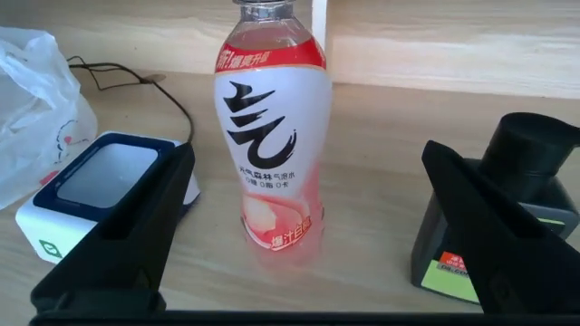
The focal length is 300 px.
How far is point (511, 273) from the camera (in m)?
0.072
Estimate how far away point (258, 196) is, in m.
0.188
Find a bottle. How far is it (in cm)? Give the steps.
Position in the image: (271, 136)
Edge pixels: (221, 125), (327, 125)
Apparent size = 327 - 221 = 106 px
Real size ≈ 5.9 cm
Distance from the camera = focal length * real size / apparent size = 300 * 5.9 / 106 = 16.7 cm
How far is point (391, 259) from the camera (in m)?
0.242
